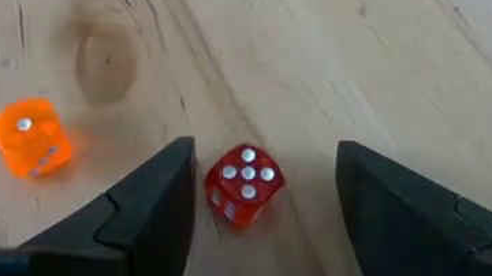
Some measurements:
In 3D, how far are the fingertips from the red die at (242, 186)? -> approximately 0.5 in
